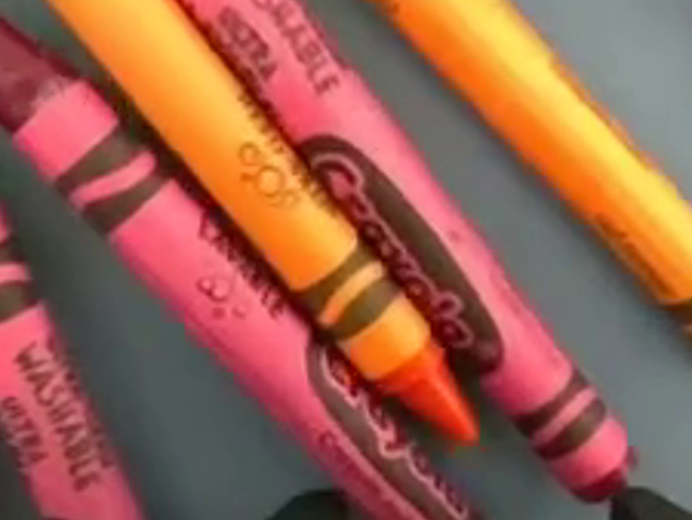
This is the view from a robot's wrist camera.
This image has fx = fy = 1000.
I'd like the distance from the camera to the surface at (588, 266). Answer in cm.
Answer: 10.2 cm from the camera.
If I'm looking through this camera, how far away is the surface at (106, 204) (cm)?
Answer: Its depth is about 8.8 cm.
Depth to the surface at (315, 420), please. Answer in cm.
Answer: 9.5 cm or so.
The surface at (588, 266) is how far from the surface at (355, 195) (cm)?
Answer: 2.7 cm
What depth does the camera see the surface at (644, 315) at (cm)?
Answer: Its depth is about 10.5 cm.
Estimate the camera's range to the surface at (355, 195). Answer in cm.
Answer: Looks like 9.2 cm.
